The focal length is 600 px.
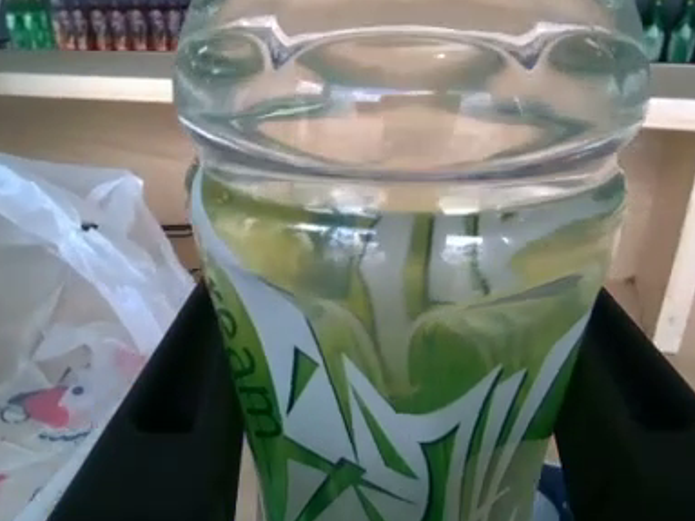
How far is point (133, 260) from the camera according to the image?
14.38 inches

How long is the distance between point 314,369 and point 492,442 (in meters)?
0.029

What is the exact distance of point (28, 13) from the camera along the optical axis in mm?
1749

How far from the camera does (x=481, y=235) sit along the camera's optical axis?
73mm

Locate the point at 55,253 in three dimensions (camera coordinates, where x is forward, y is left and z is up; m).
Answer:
(0.416, 0.205, 0.005)

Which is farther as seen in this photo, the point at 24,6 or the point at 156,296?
the point at 24,6

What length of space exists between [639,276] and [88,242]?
1.297 ft

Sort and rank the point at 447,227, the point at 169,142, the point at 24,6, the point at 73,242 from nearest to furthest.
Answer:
the point at 447,227
the point at 73,242
the point at 169,142
the point at 24,6

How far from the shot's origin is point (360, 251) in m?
0.072

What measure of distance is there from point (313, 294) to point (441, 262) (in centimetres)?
1.6

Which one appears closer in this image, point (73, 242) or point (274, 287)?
point (274, 287)

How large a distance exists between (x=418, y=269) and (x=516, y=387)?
0.025 m

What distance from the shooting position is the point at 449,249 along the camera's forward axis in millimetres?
73

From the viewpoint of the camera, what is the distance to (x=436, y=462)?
3.31 inches

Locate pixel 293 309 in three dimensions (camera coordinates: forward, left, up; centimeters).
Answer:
(7.6, 0.7, -0.6)

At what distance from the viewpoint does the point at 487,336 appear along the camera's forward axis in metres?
0.077

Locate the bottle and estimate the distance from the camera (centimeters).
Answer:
(409, 294), 7.3 centimeters

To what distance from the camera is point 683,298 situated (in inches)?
15.42
